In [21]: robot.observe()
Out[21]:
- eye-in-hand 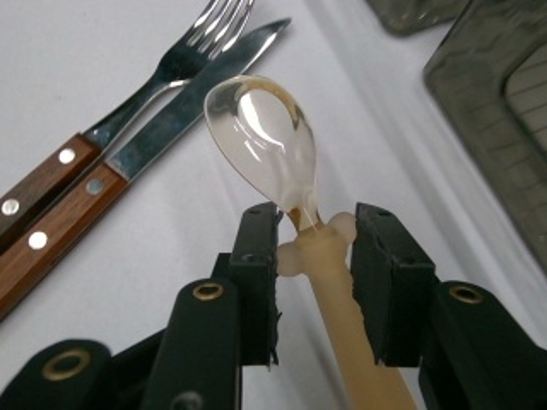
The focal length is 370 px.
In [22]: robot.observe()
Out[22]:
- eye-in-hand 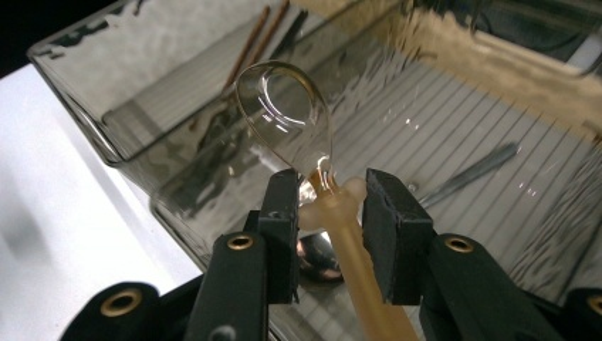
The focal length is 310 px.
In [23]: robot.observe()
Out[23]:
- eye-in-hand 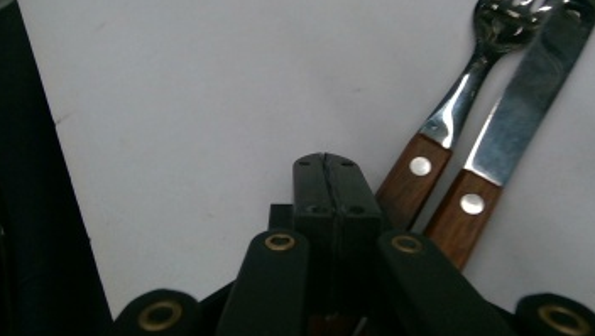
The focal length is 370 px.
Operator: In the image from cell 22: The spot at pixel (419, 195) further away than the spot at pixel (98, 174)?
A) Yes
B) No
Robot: B)
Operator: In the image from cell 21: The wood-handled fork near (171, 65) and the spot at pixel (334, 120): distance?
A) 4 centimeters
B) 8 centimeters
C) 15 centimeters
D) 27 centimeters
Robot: B)
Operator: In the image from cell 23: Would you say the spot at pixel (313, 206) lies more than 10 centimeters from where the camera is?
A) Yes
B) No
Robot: B)
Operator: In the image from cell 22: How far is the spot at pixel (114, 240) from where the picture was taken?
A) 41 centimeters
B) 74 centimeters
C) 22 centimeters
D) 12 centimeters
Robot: C)
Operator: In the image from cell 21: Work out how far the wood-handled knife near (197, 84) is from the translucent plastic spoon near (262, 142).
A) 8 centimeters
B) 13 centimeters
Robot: A)
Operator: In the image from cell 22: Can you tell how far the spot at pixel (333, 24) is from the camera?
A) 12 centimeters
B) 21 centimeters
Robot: B)
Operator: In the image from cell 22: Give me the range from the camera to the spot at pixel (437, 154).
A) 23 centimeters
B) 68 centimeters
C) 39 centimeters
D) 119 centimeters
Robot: A)
